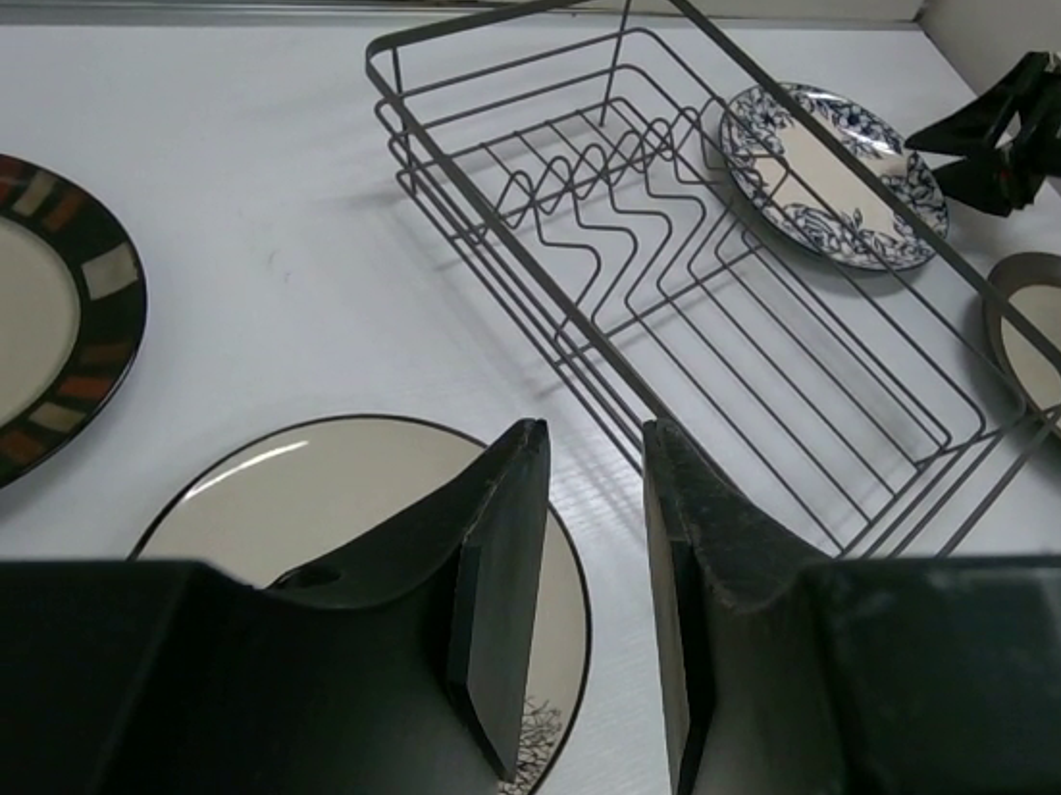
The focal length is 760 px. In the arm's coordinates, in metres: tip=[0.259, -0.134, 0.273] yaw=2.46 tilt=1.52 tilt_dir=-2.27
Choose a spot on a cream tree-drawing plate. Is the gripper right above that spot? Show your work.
Cream tree-drawing plate: pixel (301, 491)
Spot straight below the gripper: (450, 696)
Offset right in the picture ~ -0.085 m
Offset up in the picture ~ 0.089 m
Picture right, in the arm's axes = (cos(yaw), sin(yaw)) = (cos(2.46), sin(2.46)) = (-0.777, 0.630)
Picture up, in the arm's axes = (-sin(yaw), cos(yaw)) = (-0.630, -0.777)
Move = offset right * picture right + offset up * picture up = -0.085 * (-0.777, 0.630) + 0.089 * (-0.630, -0.777) = (0.010, -0.123) m
New position = tip + move = (0.259, -0.134) + (0.010, -0.123) = (0.269, -0.257) m
Length of the move = sqrt(0.010**2 + (-0.123)**2) = 0.123 m
Lined up (within 0.02 m)? 0.123 >= 0.02, so no
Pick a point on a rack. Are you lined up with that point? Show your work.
Rack: pixel (836, 387)
Spot straight below the gripper: (450, 696)
Offset right in the picture ~ 0.242 m
Offset up in the picture ~ 0.214 m
Picture right, in the arm's axes = (cos(yaw), sin(yaw)) = (cos(2.46), sin(2.46)) = (-0.777, 0.630)
Picture up, in the arm's axes = (-sin(yaw), cos(yaw)) = (-0.630, -0.777)
Move = offset right * picture right + offset up * picture up = 0.242 * (-0.777, 0.630) + 0.214 * (-0.630, -0.777) = (-0.323, -0.014) m
New position = tip + move = (0.259, -0.134) + (-0.323, -0.014) = (-0.064, -0.148) m
Length of the move = sqrt((-0.323)**2 + (-0.014)**2) = 0.323 m
Lined up (within 0.02 m)? 0.323 >= 0.02, so no
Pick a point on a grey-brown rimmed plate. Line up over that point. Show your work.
Grey-brown rimmed plate: pixel (70, 270)
Spot straight below the gripper: (450, 696)
Offset right in the picture ~ -0.224 m
Offset up in the picture ~ 0.190 m
Picture right, in the arm's axes = (cos(yaw), sin(yaw)) = (cos(2.46), sin(2.46)) = (-0.777, 0.630)
Picture up, in the arm's axes = (-sin(yaw), cos(yaw)) = (-0.630, -0.777)
Move = offset right * picture right + offset up * picture up = -0.224 * (-0.777, 0.630) + 0.190 * (-0.630, -0.777) = (0.054, -0.289) m
New position = tip + move = (0.259, -0.134) + (0.054, -0.289) = (0.313, -0.423) m
Length of the move = sqrt(0.054**2 + (-0.289)**2) = 0.294 m
Lined up already (within 0.02 m)? 0.294 >= 0.02, so no
